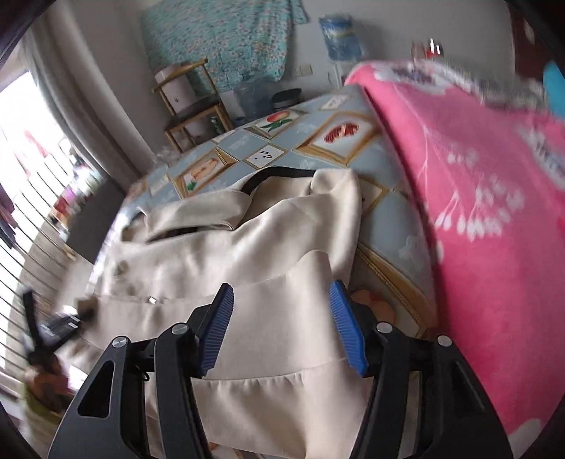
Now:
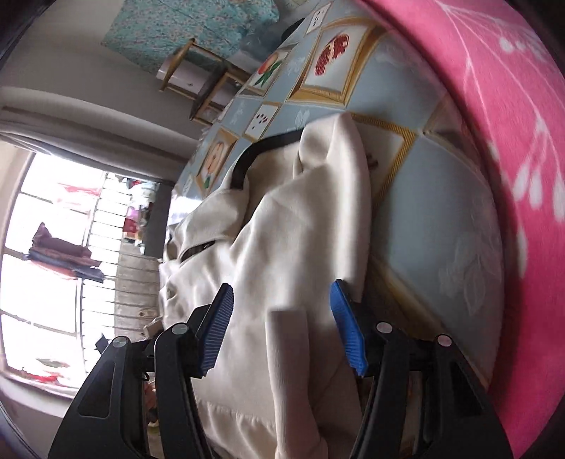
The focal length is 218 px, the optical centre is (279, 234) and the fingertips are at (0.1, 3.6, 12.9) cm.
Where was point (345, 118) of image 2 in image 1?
[354, 174]
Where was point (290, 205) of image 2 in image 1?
[304, 209]
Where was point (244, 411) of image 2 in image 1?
[231, 377]
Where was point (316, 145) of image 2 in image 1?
[324, 182]
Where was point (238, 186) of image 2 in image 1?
[247, 192]
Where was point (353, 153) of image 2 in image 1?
[355, 192]
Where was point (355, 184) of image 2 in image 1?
[353, 208]
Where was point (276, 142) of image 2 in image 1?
[288, 173]
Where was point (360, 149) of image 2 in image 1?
[359, 191]
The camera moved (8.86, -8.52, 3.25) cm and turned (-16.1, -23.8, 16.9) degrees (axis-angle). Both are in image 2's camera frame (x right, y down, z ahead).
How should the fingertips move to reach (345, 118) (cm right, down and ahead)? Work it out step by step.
In image 1: (354, 174)
Lens distortion: noticeable, but triangulation still works here
Without the rotation = (354, 174) rotated by (16.1, 23.8, -16.9) degrees = (461, 22)
Shift in x = 461 - 345 = 116 px
Pixels from centre = 461 - 279 = 182 px
Depth = (focal length * move right - pixels from centre * move ahead) / shift = (218 * 8.86 - 182 * 3.25) / 116 = (1931.48 - 591.5) / 116 = 1339.98 / 116 = 11.6 cm
Right of the camera: about 4.1 cm
Down from the camera: about -7.1 cm
Offset = (right, down, depth) - fingertips = (4.1, -7.1, 11.6) - (0.1, 3.6, 12.9) = (4.0, -10.7, -1.3) cm
Between the fingers? no
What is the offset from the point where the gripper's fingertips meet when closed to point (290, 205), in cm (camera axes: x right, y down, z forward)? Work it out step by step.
In image 1: (304, 209)
Lens distortion: small
Without the rotation = (304, 209) rotated by (16.1, 23.8, -16.9) degrees = (391, 110)
Shift in x = 391 - 290 = 101 px
Pixels from centre = 391 - 279 = 112 px
Depth = (focal length * move right - pixels from centre * move ahead) / shift = (218 * 8.86 - 112 * 3.25) / 101 = (1931.48 - 364) / 101 = 1567.48 / 101 = 15.5 cm
Right of the camera = (x - centre x) * depth / focal length = (290 - 279) * 15.5 / 218 = 0.8 cm
Down from the camera = (y - centre y) * depth / focal length = (205 - 234) * 15.5 / 218 = -2.1 cm
Offset = (right, down, depth) - fingertips = (0.8, -2.1, 15.5) - (0.1, 3.6, 12.9) = (0.7, -5.7, 2.6) cm
Between the fingers? no
